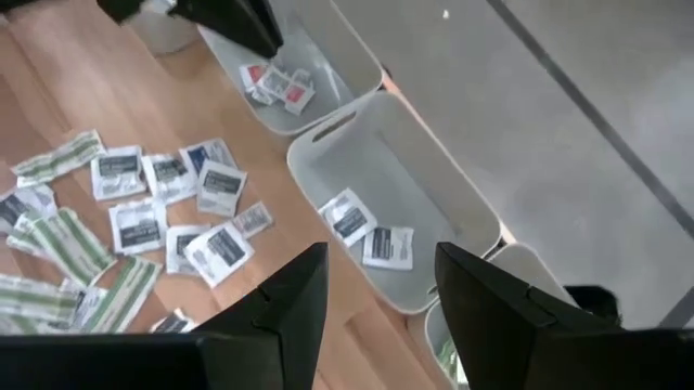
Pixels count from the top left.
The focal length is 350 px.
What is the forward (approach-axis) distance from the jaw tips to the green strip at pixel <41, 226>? Along the gripper's pointing direction, the green strip at pixel <41, 226> lies ahead of the fingertips by 8.4in.
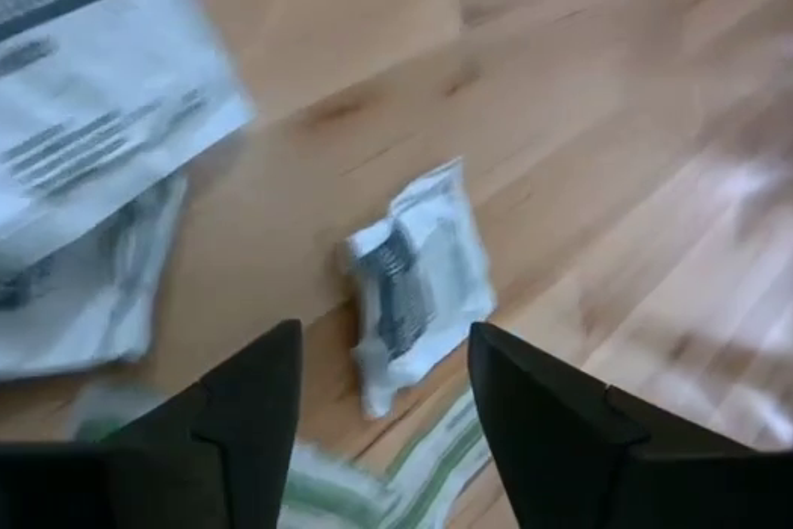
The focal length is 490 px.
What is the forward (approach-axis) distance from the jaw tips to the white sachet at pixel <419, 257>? Along the gripper's pointing direction, the white sachet at pixel <419, 257> lies ahead of the fingertips by 0.8in.
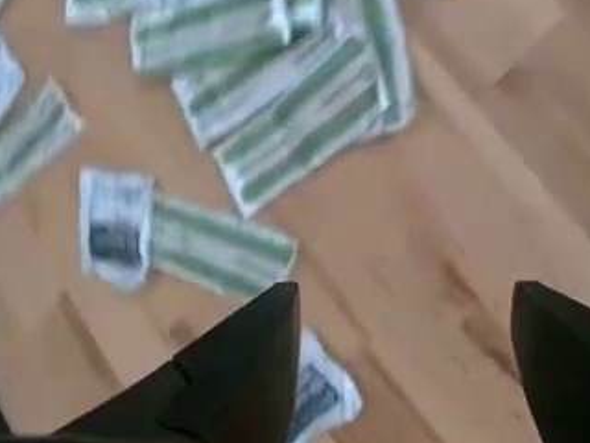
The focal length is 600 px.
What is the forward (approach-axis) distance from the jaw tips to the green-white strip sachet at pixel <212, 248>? Along the gripper's pointing direction, the green-white strip sachet at pixel <212, 248> lies ahead of the fingertips by 5.7in.
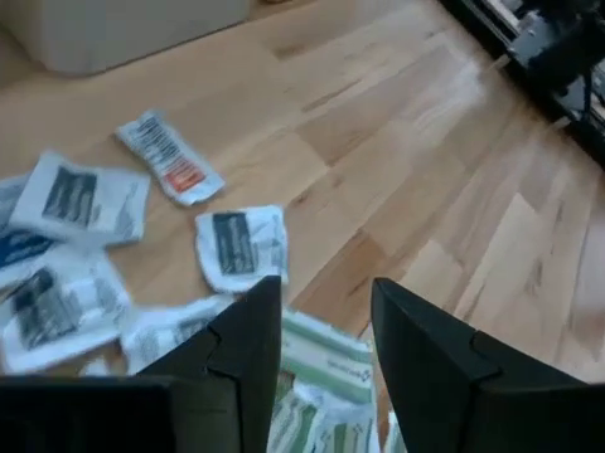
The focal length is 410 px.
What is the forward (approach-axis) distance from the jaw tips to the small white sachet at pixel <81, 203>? Along the gripper's pointing direction, the small white sachet at pixel <81, 203> lies ahead of the fingertips by 3.6in.
